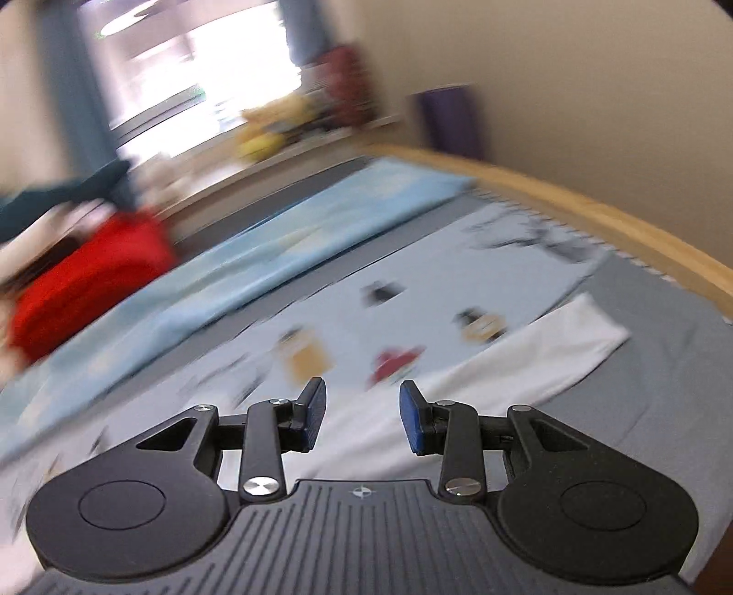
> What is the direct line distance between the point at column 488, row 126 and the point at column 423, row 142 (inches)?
They're about 10 inches apart.
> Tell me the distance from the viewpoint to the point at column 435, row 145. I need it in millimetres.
About 1162 millimetres.
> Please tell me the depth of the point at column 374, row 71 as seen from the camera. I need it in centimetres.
Roughly 116 centimetres from the viewpoint.
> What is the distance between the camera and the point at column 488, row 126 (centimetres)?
The camera is 109 centimetres from the point at column 488, row 126.
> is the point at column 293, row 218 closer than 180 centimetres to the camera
Yes
